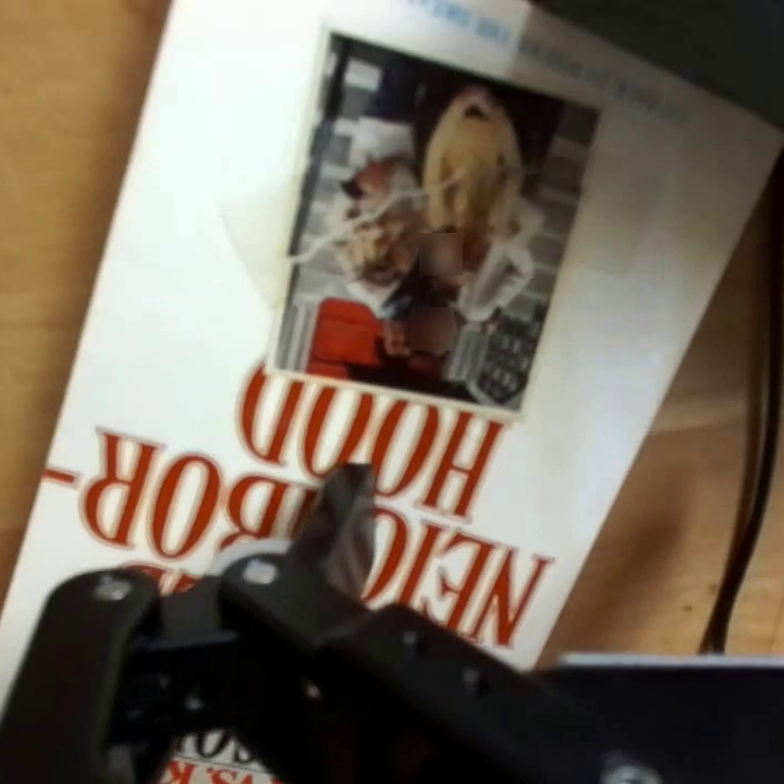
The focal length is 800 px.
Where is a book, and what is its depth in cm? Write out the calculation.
Position in the image: (438, 197)
Edge pixels: (80, 344), (614, 495)
Size in the image = √((614 − 80)² + (495 − 344)²) = 555 px
Physical size ≈ 11.4 cm
Distance = focal length × physical size ÷ size in the image = 800 × 11.4 ÷ 555 = 16.4 cm
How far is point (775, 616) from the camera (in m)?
0.200
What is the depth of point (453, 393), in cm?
16.5
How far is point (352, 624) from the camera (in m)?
0.096
